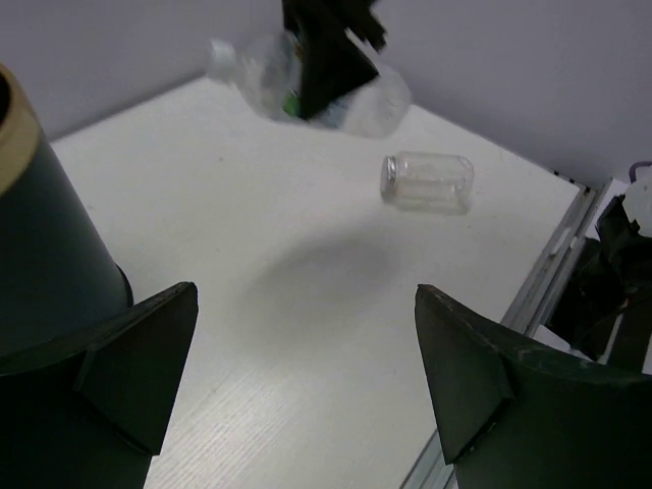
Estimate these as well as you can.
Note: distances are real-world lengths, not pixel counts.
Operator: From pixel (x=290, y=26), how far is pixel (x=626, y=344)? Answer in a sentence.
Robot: The segment joining pixel (x=290, y=26) and pixel (x=626, y=344) has a length of 54.5 centimeters.
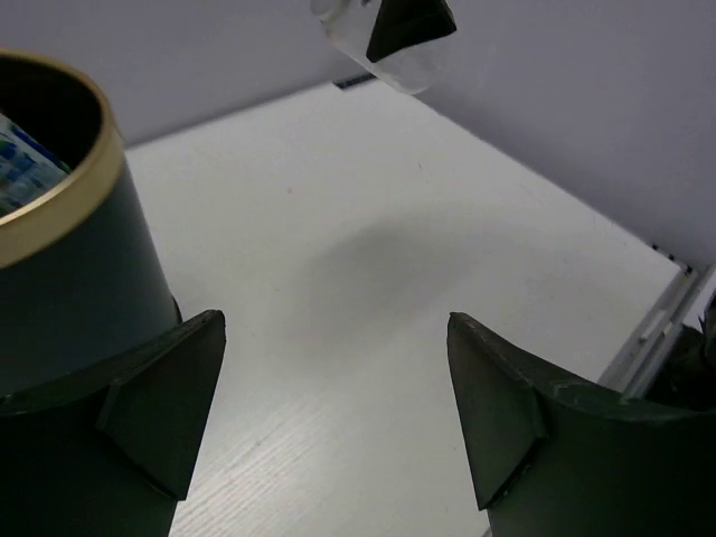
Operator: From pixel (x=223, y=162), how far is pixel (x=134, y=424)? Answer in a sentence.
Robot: The segment joining pixel (x=223, y=162) and pixel (x=134, y=424) has a length of 65.0 centimeters.
